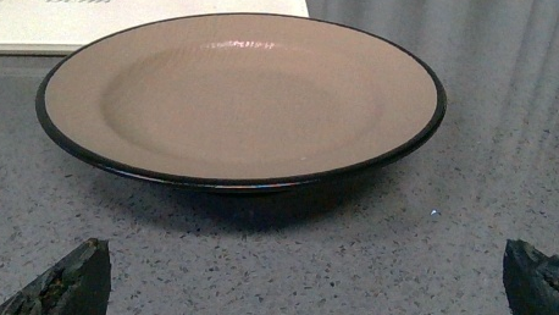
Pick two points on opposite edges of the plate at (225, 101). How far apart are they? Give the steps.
Real size ~ 21.1 cm
Edges: (37, 102), (444, 102)
Apparent size = 444 - 37 = 407 px
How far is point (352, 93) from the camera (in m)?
0.31
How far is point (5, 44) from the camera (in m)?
0.44
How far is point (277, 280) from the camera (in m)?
0.21
